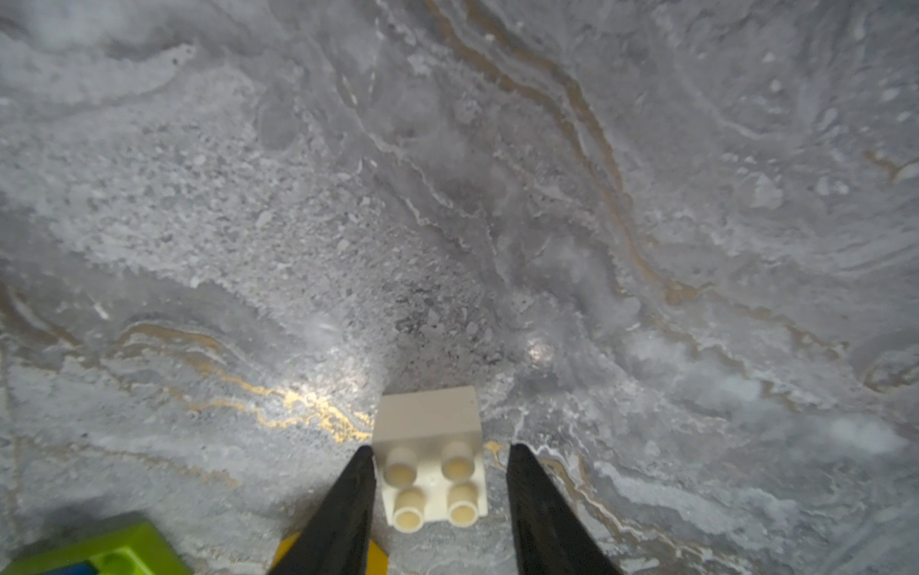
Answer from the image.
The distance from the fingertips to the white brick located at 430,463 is 0.6 centimetres.
